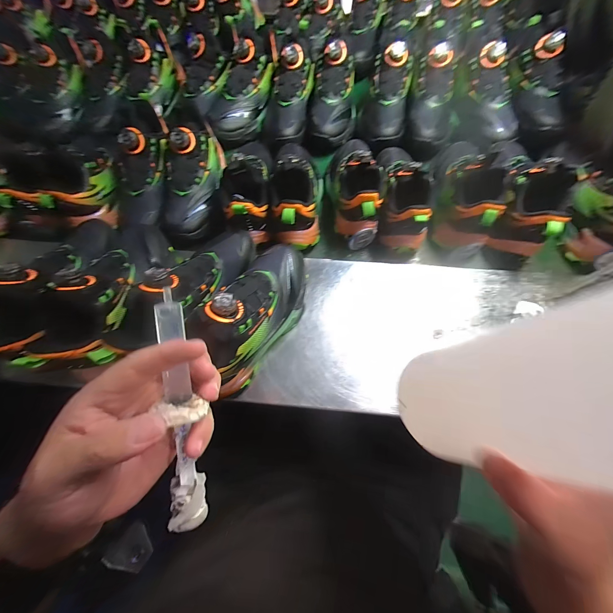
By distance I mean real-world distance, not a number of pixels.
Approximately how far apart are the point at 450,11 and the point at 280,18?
0.410 m

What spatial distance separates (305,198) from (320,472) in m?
0.448

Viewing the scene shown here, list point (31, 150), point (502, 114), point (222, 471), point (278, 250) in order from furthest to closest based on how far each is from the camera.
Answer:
point (502, 114) > point (31, 150) > point (278, 250) > point (222, 471)

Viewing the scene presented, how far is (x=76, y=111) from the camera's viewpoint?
647 mm

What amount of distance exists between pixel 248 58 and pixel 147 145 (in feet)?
0.956

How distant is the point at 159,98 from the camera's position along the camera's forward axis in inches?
23.74

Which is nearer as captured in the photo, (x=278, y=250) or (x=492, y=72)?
(x=278, y=250)

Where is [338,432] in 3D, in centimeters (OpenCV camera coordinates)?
(5.6, 22.1, 47.5)

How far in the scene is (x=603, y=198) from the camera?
0.417 metres

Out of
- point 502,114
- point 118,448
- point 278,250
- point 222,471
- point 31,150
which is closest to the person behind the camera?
point 118,448

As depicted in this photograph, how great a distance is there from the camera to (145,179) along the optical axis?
0.473 metres

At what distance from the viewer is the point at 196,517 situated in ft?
0.623

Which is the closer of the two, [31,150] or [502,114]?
[31,150]

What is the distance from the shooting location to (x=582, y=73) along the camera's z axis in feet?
1.744

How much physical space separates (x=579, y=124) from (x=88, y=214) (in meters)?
0.913

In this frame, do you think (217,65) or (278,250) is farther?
(217,65)

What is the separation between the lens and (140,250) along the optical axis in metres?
0.409

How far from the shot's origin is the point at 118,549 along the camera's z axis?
208mm

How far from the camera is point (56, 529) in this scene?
149 millimetres

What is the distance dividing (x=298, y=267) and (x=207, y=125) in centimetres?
35.1

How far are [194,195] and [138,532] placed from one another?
0.478m

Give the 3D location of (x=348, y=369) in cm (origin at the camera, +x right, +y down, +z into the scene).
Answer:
(6.0, 9.1, 38.8)

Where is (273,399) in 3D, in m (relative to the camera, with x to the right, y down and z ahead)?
(-0.044, 0.125, 0.363)
